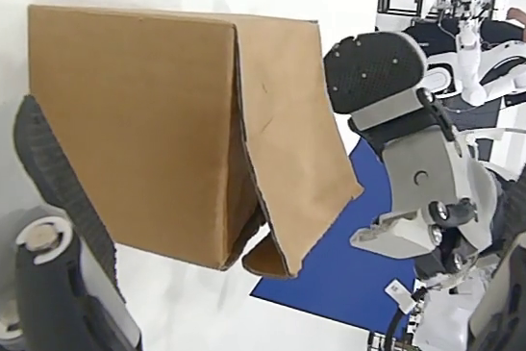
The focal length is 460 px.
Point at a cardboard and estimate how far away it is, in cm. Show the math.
Pixel: (194, 126)
Edge pixels: (185, 261), (199, 13)
Span in the image = √((199 − 185)² + (261 − 13)²) = 248 px
Actual span ≈ 8.2 cm
Depth = focal length × actual span / span in the image = 460 × 8.2 / 248 = 15.2 cm
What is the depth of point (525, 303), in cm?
7.5
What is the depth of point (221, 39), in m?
0.14
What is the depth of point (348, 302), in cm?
111.7
